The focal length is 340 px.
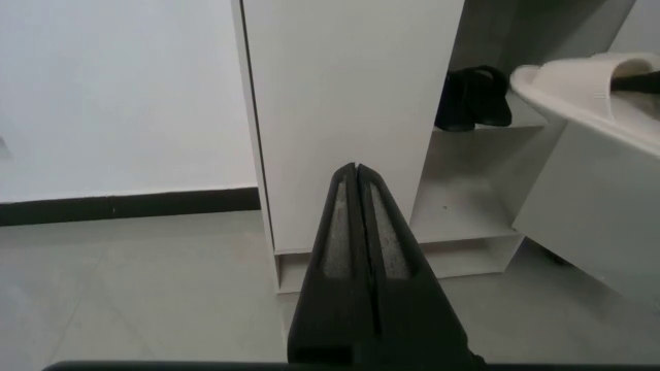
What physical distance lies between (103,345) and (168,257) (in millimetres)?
204

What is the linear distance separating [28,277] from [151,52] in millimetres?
559

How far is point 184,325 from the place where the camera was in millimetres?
653

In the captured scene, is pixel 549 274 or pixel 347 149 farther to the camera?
pixel 549 274

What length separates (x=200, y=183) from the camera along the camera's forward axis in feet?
2.651

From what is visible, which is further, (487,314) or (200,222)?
(200,222)

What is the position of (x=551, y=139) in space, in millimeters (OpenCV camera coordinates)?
(378, -85, 565)

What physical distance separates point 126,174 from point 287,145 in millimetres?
520

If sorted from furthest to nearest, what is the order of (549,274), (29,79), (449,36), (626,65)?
(549,274)
(29,79)
(449,36)
(626,65)

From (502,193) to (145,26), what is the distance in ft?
2.500

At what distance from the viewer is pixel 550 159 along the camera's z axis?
55.4 cm

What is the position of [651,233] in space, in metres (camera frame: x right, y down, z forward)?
(0.472, 0.064, 0.487)

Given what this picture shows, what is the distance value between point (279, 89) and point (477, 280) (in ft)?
2.025

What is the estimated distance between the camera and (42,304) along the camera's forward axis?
2.236ft

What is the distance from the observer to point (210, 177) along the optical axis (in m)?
0.800

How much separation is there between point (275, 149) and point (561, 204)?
0.490m

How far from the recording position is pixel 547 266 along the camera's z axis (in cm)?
78.5

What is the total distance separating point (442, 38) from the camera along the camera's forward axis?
39.0cm

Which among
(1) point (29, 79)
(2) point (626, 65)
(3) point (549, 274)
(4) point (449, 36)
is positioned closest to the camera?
(2) point (626, 65)

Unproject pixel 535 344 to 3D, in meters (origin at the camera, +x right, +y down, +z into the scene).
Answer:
(0.403, 0.300, 0.646)

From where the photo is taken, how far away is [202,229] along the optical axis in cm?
81.8

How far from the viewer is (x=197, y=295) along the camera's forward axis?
0.699m
